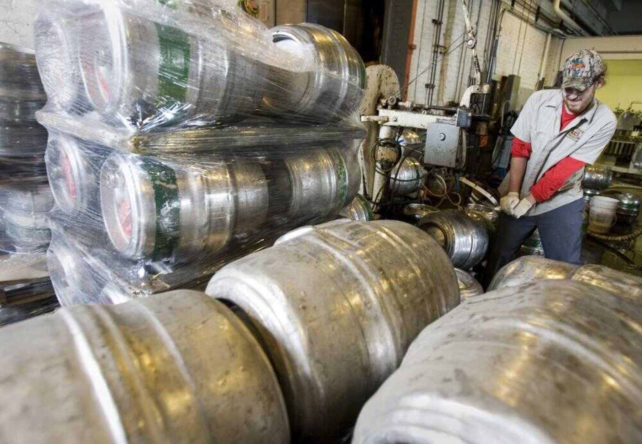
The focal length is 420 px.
distance from camera to the man @ (553, 163) (metres): 1.8
